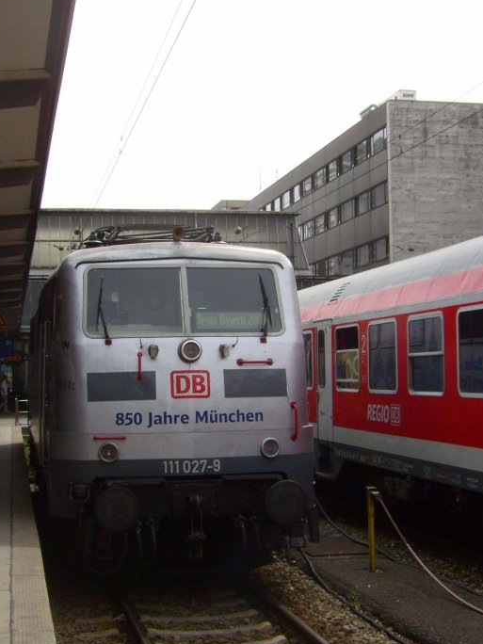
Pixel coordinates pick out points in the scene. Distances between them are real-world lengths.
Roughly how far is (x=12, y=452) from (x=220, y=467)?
1058 cm

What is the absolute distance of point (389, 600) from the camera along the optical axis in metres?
7.70

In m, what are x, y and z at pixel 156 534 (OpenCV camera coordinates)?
(-0.70, 1.75, 7.65)

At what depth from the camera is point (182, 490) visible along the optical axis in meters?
7.31

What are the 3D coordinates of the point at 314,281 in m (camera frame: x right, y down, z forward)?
(2.43, -1.32, 31.11)

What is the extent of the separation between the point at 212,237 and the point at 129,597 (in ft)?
11.4

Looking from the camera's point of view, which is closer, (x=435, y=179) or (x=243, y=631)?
(x=243, y=631)

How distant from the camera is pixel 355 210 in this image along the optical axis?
50827 millimetres

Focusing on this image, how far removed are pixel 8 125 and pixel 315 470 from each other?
23.6 feet

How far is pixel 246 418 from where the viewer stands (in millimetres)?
7558

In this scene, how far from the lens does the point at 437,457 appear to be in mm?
9610

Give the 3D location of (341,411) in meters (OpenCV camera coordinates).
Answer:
(1.32, 1.19, 12.46)

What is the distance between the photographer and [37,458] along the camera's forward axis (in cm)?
1199

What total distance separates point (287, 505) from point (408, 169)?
4113cm

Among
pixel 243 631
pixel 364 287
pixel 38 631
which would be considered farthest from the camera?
pixel 364 287

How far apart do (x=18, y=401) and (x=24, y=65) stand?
17.6 m

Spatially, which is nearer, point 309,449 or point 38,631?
point 38,631

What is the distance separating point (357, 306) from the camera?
12097mm

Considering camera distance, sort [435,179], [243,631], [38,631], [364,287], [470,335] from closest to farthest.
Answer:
[38,631]
[243,631]
[470,335]
[364,287]
[435,179]

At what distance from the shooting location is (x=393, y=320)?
1082 cm

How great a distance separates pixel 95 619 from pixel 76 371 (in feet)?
6.44

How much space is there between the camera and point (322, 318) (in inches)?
527

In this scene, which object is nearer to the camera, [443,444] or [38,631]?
[38,631]
